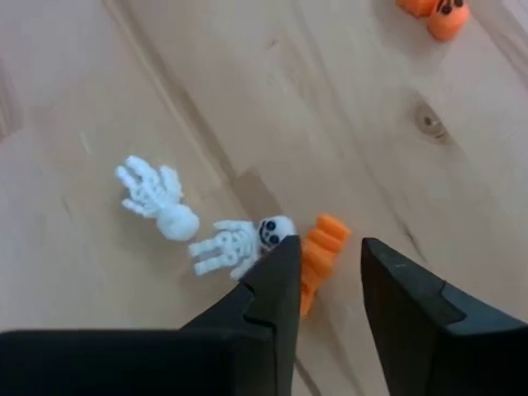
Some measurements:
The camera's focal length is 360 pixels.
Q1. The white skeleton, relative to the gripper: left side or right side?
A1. Left.

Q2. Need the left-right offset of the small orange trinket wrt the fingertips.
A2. 0.005 meters left.

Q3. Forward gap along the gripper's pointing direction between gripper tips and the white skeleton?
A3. 0.007 meters.

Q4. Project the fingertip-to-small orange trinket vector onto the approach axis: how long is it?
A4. 0.005 meters.

